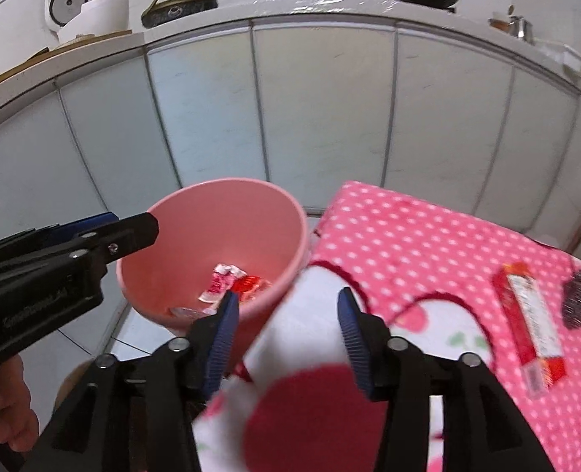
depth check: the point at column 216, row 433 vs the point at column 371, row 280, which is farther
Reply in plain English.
It's the point at column 371, row 280.
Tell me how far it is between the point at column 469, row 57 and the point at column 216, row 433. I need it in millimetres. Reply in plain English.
They're about 893 millimetres apart.
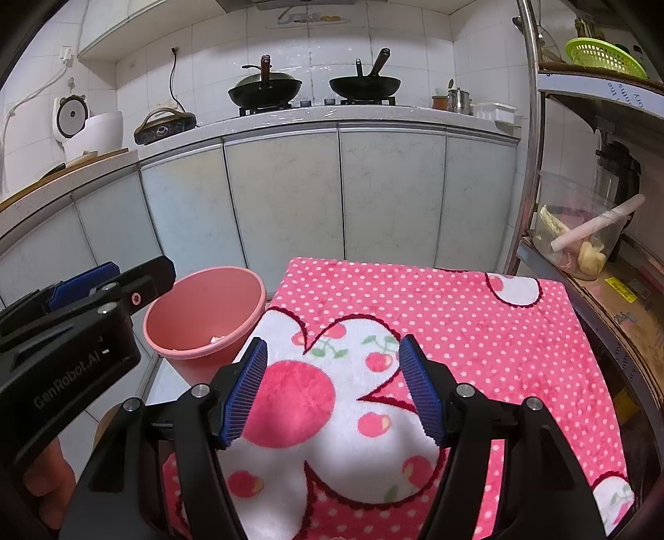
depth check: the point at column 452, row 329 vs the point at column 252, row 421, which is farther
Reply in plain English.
It's the point at column 452, row 329.
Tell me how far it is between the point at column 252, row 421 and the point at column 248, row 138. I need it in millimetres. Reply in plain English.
They're about 813 millimetres apart.
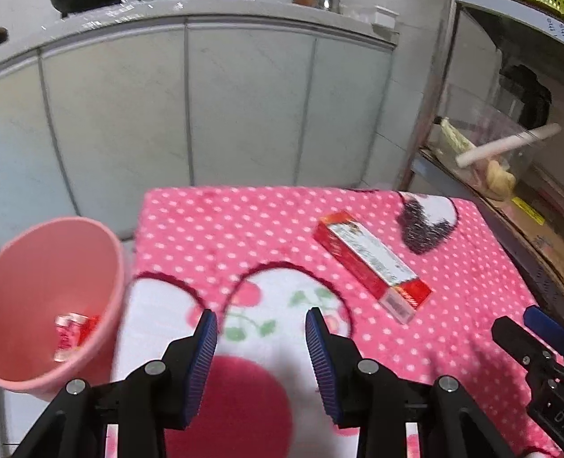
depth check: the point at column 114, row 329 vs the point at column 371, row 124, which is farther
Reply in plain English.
It's the point at column 371, row 124.
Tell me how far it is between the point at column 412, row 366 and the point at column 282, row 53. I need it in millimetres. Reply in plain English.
They're about 828 millimetres apart.
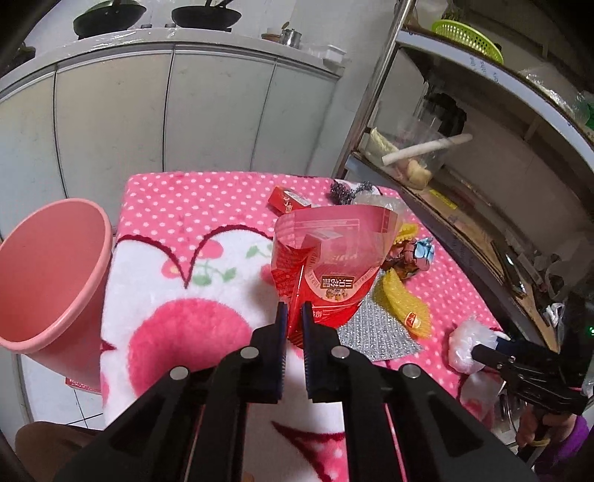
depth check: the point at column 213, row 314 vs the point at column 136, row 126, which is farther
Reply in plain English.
It's the point at column 136, row 126.
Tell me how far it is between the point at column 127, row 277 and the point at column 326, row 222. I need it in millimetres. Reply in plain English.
They're about 178 millimetres apart.
